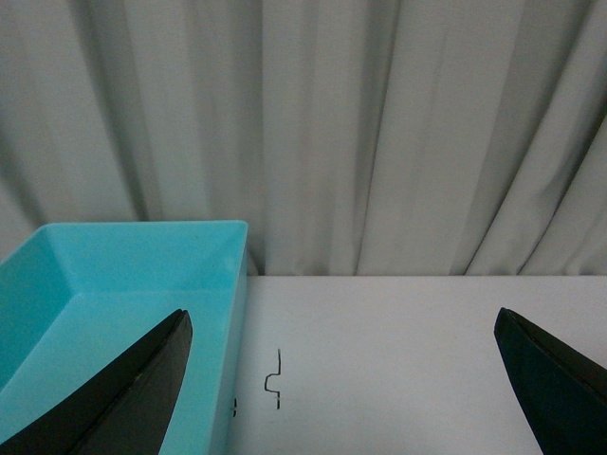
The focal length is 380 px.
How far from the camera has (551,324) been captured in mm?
460

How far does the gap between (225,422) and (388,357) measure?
188 millimetres

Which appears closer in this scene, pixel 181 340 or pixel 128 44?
pixel 181 340

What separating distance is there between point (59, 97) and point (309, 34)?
252 millimetres

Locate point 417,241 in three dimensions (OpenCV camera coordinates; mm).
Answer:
(149, 11, 492)

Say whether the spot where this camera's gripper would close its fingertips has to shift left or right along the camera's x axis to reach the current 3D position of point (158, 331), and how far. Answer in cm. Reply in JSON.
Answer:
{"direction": "left", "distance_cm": 4.2}

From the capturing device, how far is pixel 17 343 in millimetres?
391

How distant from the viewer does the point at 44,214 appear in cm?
47.5

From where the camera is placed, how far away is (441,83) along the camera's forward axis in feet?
1.22

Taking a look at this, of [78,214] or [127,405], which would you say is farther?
[78,214]

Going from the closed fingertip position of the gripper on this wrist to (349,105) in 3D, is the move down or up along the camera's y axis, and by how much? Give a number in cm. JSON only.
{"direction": "up", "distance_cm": 15.3}

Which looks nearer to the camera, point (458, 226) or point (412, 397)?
point (412, 397)

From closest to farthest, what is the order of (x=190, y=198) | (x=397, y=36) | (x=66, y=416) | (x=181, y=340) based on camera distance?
(x=66, y=416) < (x=181, y=340) < (x=397, y=36) < (x=190, y=198)

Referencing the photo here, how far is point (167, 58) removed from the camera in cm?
35.7

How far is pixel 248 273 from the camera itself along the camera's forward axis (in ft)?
1.74

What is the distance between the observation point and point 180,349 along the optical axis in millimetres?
92

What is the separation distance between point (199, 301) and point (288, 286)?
0.12 m

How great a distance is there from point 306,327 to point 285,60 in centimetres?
29.0

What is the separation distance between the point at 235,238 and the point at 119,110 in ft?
0.61

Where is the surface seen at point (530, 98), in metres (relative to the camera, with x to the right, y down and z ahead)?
(0.246, -0.146, 0.406)

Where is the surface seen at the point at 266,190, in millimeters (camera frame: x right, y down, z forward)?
(-43, -50, 441)

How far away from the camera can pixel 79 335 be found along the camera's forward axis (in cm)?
42.9

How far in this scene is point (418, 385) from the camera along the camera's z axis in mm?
385

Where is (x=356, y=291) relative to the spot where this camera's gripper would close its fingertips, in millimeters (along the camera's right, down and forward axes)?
(61, 56, 401)

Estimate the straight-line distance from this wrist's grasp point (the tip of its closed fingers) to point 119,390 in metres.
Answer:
0.05

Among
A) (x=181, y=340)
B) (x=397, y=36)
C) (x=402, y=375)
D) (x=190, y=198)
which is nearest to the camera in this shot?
(x=181, y=340)

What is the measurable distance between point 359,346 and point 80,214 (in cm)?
36.8
